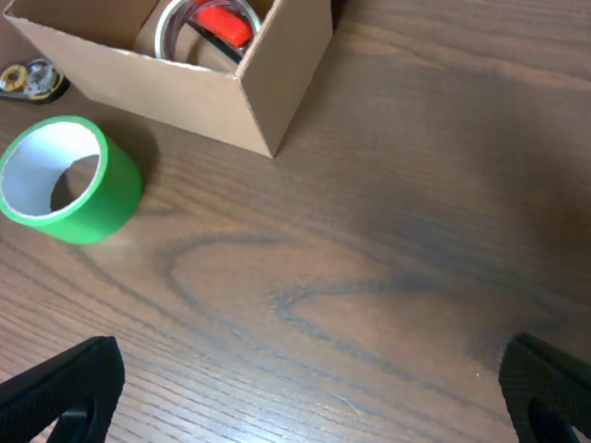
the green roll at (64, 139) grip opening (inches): 3.9
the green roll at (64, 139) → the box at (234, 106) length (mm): 157
